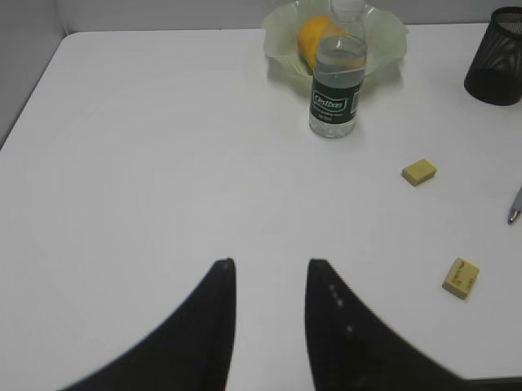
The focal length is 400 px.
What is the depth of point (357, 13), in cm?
41.4
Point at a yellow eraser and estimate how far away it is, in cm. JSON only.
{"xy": [459, 281], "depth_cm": 36.5}
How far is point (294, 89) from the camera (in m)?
0.57
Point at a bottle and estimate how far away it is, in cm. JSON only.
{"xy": [341, 48], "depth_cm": 42.7}
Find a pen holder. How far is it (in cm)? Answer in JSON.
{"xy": [493, 79], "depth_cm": 52.8}
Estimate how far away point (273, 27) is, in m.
0.59
